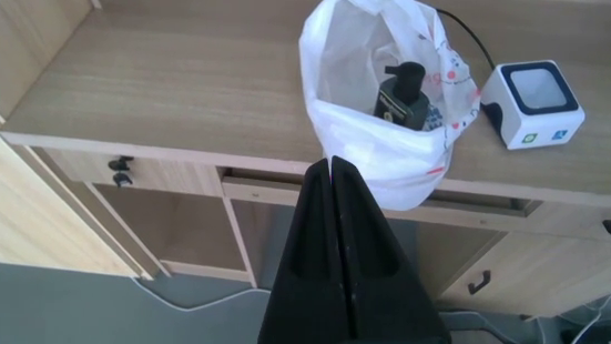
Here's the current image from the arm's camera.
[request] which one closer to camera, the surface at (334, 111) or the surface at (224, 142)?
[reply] surface at (334, 111)
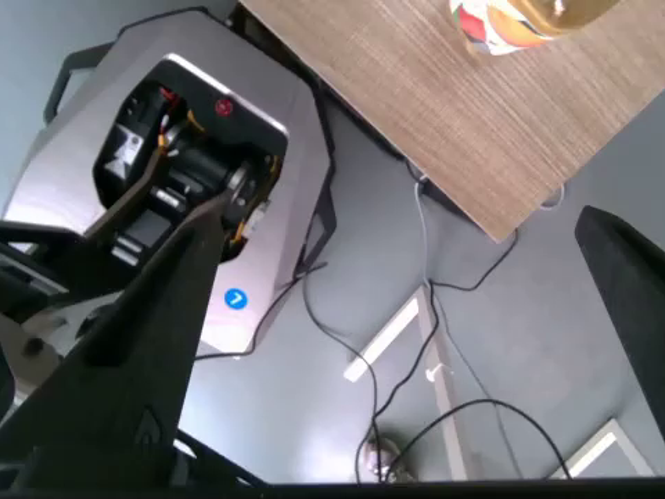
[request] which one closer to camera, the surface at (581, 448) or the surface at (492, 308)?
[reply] surface at (492, 308)
